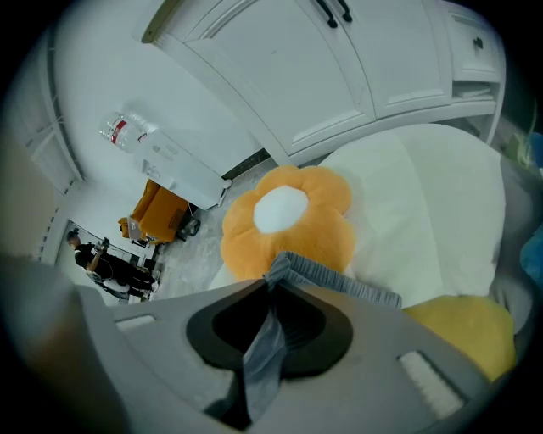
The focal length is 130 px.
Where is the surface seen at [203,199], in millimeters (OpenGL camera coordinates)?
(-632, 182, -1115)

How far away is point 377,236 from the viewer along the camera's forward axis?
172 mm

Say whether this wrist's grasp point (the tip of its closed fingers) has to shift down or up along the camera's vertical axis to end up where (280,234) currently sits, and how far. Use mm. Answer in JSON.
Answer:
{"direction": "up", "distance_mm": 27}

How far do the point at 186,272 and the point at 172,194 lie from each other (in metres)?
0.856

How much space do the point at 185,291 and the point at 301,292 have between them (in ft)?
3.960

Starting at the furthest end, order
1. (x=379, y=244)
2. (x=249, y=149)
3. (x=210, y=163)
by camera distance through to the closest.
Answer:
(x=210, y=163)
(x=249, y=149)
(x=379, y=244)

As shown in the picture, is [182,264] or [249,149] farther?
[182,264]

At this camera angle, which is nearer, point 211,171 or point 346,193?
point 346,193

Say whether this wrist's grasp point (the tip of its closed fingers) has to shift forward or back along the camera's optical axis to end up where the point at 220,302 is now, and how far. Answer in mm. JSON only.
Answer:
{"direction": "back", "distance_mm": 41}

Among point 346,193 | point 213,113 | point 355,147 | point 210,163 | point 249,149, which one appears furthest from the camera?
point 210,163

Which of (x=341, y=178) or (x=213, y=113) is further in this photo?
(x=213, y=113)

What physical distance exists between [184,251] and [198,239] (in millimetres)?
320

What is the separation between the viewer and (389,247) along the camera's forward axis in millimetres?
151

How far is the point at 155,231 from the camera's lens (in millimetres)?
1069

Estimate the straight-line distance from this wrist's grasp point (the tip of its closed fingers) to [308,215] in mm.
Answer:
141

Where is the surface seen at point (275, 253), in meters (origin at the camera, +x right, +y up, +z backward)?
(0.007, -0.052, -0.191)

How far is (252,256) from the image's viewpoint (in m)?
0.205

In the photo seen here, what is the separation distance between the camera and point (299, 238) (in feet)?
0.632

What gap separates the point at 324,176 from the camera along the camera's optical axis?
23.6cm

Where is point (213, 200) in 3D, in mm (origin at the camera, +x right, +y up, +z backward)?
(-528, 171, -1116)

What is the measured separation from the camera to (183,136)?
79.6 cm

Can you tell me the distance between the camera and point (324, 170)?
0.808 feet

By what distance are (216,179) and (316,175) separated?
1.130 meters

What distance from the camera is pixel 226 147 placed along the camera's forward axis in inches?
34.95

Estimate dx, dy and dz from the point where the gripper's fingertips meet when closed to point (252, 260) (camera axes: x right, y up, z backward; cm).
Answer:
(-2.3, -1.4, -9.5)

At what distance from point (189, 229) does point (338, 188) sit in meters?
1.419

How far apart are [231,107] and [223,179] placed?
101.8 centimetres
